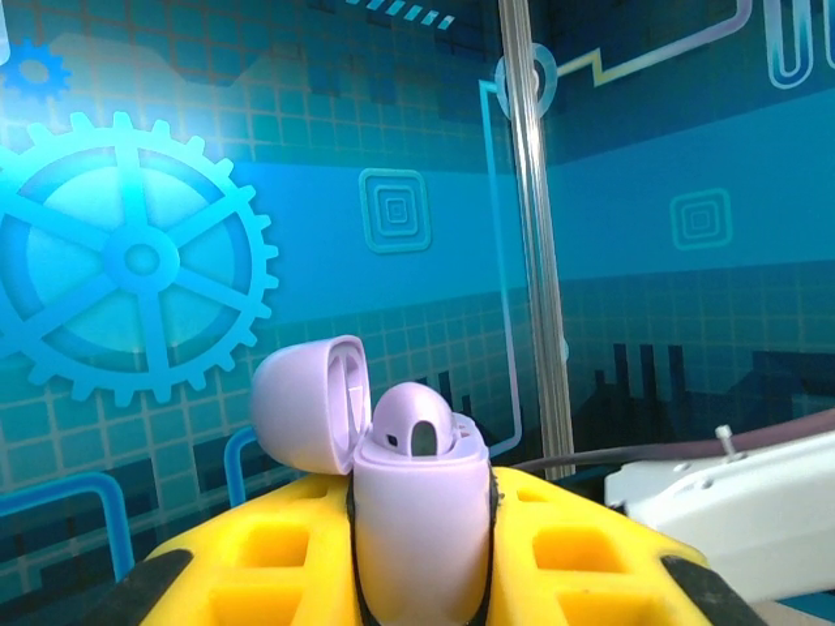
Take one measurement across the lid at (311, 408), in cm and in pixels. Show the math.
Physical size ~ 2.1 cm
Edges: (305, 343), (317, 473)
Apparent size = sqrt((317 - 305)**2 + (473 - 343)**2) = 131 px
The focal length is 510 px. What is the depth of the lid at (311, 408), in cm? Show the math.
Depth = focal length * physical size / apparent size = 510 * 2.1 / 131 = 8.2 cm
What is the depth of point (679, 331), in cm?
72.3
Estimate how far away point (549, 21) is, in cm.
81.2
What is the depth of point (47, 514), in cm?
45.2
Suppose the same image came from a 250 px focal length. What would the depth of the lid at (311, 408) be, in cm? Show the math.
Depth = focal length * physical size / apparent size = 250 * 2.1 / 131 = 4.0 cm
